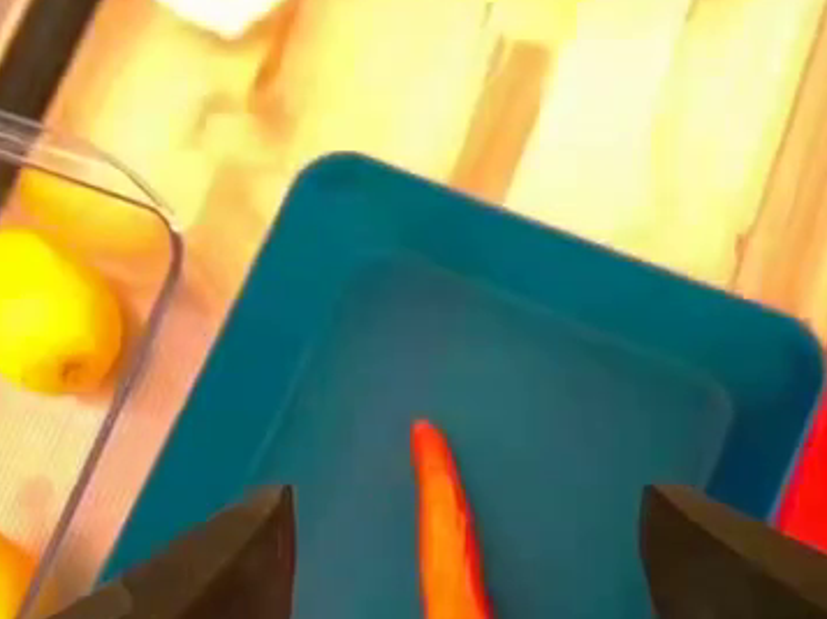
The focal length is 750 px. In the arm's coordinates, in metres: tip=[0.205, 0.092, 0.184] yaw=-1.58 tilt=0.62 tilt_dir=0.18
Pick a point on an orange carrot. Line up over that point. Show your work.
Orange carrot: pixel (448, 592)
Where the gripper would land: (495, 564)
Gap right in the picture: about -0.017 m
Gap up in the picture: about -0.010 m
Picture right, in the arm's axes = (cos(yaw), sin(yaw)) = (cos(-1.58), sin(-1.58)) = (-0.009, -1.000)
Picture up, in the arm's axes = (-sin(yaw), cos(yaw)) = (1.000, -0.009)
Move = gap right * picture right + gap up * picture up = -0.017 * (-0.009, -1.000) + (-0.010) * (1.000, -0.009) = (-0.010, 0.017) m
Target = tip + move = (0.205, 0.092) + (-0.010, 0.017) = (0.195, 0.109) m
Length of the move = sqrt((-0.010)^2 + 0.017^2) = 0.01972 m
Lined up to begin with (within 0.02 m)? 0.01972 < 0.02, so yes
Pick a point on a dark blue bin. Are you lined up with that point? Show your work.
Dark blue bin: pixel (580, 383)
Where the gripper would land: (495, 564)
Gap right in the picture: about 0.037 m
Gap up in the picture: about 0.070 m
Picture right, in the arm's axes = (cos(yaw), sin(yaw)) = (cos(-1.58), sin(-1.58)) = (-0.009, -1.000)
Picture up, in the arm's axes = (-sin(yaw), cos(yaw)) = (1.000, -0.009)
Move = gap right * picture right + gap up * picture up = 0.037 * (-0.009, -1.000) + 0.070 * (1.000, -0.009) = (0.070, -0.038) m
Target = tip + move = (0.205, 0.092) + (0.070, -0.038) = (0.275, 0.054) m
Length of the move = sqrt(0.070^2 + (-0.038)^2) = 0.080 m
Lined up (within 0.02 m)? 0.080 >= 0.02, so no
